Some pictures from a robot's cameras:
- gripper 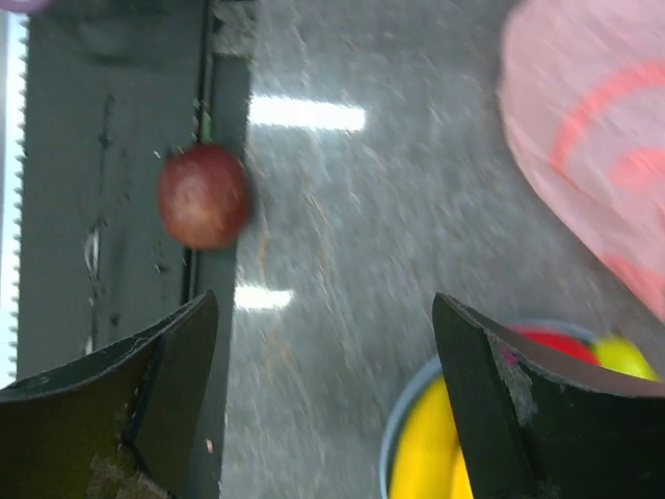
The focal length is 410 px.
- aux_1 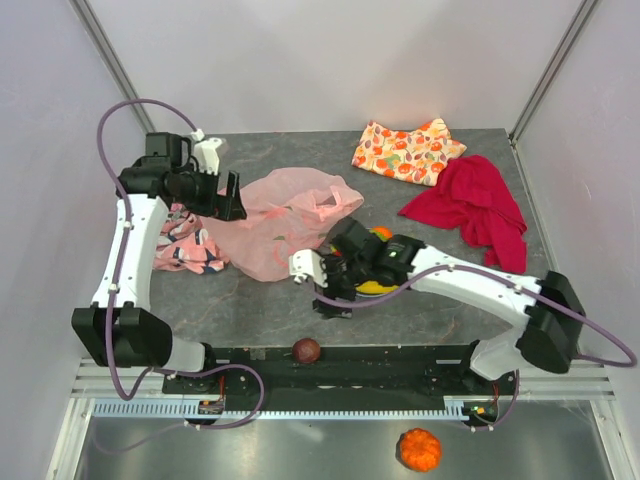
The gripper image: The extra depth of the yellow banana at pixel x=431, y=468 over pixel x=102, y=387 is 17.2 cm.
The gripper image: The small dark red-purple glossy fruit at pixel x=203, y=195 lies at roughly 23.3 cm from the camera.
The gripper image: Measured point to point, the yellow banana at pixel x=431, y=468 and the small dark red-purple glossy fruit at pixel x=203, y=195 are 21.3 cm apart.
